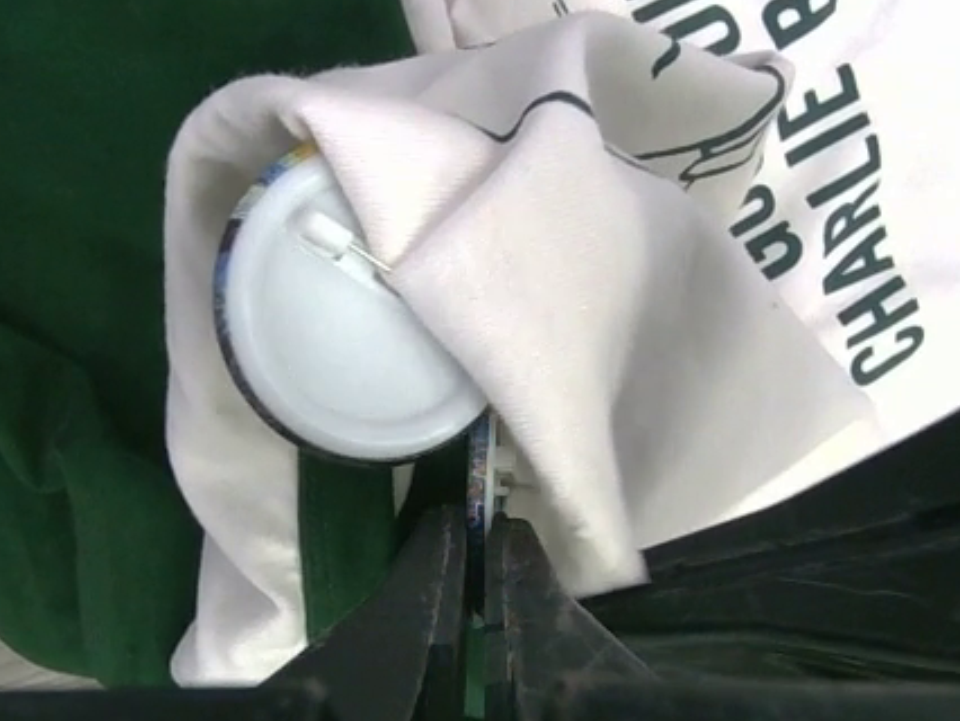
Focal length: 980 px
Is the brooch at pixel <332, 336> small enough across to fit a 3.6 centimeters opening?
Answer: yes
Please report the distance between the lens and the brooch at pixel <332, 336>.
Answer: About 12.2 centimeters from the camera.
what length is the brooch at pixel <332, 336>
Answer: 3.7 centimeters or so.
